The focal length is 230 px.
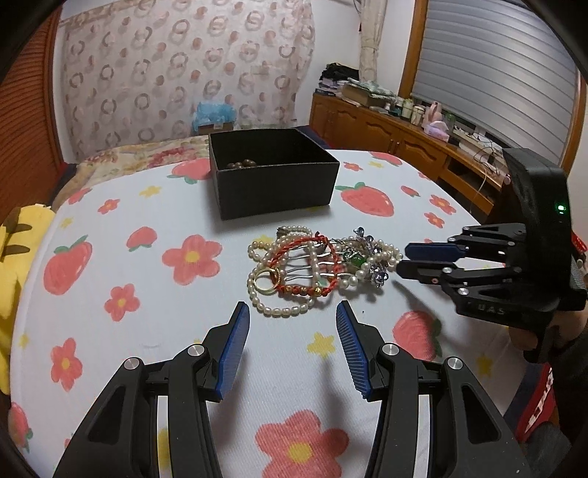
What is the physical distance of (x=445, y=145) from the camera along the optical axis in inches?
40.29

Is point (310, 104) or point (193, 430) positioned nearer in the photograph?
point (193, 430)

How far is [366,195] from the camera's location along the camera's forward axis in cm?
29.7

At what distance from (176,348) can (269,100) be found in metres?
2.194

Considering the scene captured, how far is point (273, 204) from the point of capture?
23.2 centimetres

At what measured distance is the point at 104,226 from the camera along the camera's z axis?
0.194 m

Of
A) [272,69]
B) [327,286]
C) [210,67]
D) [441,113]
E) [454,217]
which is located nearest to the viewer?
[327,286]

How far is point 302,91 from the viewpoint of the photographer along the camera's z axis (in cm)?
184.4

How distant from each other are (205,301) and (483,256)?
9.50 inches

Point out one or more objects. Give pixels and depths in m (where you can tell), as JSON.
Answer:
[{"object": "gold ring", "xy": [266, 281]}, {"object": "wooden sideboard", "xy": [404, 140], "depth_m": 1.218}, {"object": "white cloth", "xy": [110, 294], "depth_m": 0.142}, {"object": "black open box", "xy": [274, 173], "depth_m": 0.204}, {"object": "yellow plush", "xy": [18, 257]}, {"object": "red braided bracelet", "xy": [305, 246]}]

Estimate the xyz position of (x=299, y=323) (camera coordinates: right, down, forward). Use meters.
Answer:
(0.004, 0.052, 0.155)

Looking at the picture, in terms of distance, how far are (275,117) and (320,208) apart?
205.4cm

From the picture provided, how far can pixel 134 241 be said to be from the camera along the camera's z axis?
0.612ft

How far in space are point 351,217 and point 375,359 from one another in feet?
0.649

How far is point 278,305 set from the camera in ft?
0.536

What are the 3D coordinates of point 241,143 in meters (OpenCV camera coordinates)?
(-0.072, -0.148, 0.282)

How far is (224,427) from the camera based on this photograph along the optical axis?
0.319 feet

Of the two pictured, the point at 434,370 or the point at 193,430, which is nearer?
the point at 193,430
